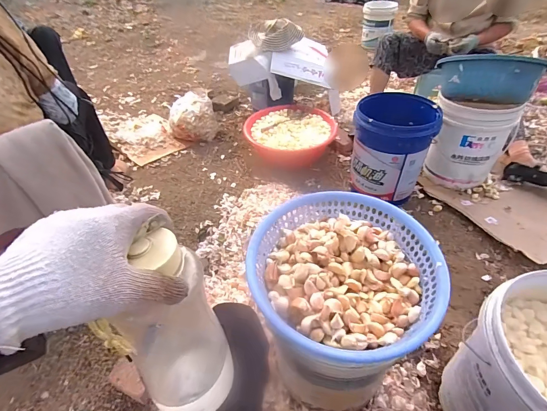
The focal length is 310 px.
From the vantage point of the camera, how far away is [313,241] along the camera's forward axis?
1.989 ft

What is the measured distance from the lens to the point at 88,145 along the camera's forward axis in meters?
0.998

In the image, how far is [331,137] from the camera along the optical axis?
4.938ft

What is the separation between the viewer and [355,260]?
60.3 centimetres

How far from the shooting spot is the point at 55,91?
0.826 metres

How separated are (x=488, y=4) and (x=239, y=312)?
181.8cm

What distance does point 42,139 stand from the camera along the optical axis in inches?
25.05

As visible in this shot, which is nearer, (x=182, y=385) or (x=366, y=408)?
(x=182, y=385)

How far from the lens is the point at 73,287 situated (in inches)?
8.43

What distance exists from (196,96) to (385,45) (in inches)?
39.24

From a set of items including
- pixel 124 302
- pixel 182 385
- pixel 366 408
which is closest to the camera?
pixel 124 302

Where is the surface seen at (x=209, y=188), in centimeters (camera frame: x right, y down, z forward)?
(-28.9, -7.6, 142.7)

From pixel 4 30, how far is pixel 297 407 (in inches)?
42.52

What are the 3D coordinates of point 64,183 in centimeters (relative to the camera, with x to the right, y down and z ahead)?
(-45.3, -4.7, 68.2)

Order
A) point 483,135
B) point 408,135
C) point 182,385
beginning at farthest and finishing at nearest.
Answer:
1. point 483,135
2. point 408,135
3. point 182,385

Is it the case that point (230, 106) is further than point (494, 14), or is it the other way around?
point (230, 106)

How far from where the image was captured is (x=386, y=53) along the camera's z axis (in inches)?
60.31

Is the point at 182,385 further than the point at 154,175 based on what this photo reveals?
No

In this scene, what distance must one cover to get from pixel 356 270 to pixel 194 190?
99.9 cm

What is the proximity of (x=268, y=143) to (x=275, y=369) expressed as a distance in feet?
3.258

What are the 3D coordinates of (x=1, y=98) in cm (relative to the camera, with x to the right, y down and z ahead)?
(-59.0, -23.1, 68.1)

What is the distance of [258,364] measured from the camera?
0.480 meters

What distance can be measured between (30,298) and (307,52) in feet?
5.955
